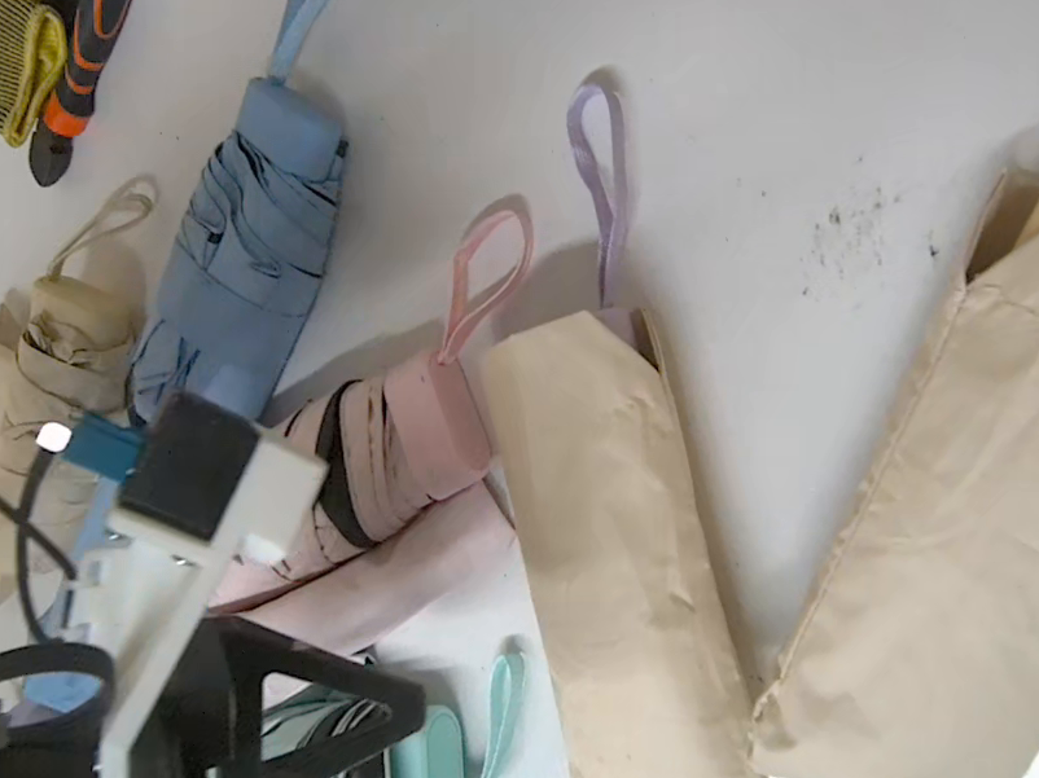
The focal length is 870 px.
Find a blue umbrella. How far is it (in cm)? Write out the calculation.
Location: (245, 267)
Edges: (213, 152), (338, 200)
Apparent size = sqrt((338 - 213)**2 + (200 - 152)**2) = 134 px
True size ~ 6.2 cm
Depth = focal length * true size / apparent size = 870 * 6.2 / 134 = 40.3 cm
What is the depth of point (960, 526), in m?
0.221
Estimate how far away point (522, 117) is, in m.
0.328
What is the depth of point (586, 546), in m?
0.298
